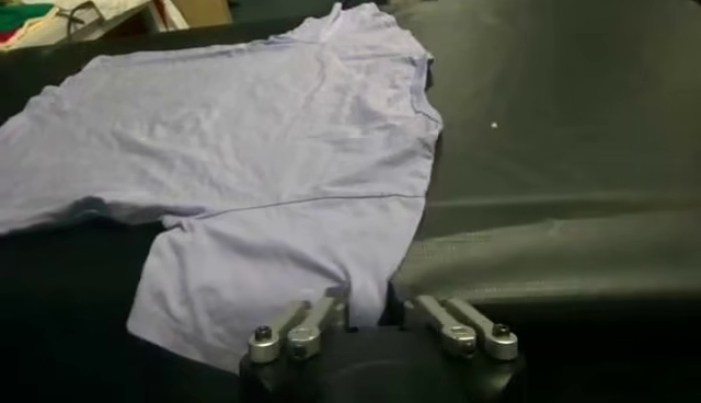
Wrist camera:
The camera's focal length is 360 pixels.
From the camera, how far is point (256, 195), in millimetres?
289 mm
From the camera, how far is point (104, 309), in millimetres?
255 mm
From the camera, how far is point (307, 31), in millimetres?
492 mm
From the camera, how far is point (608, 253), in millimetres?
226 mm
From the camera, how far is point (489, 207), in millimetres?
267 mm
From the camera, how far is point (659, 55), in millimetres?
356 mm
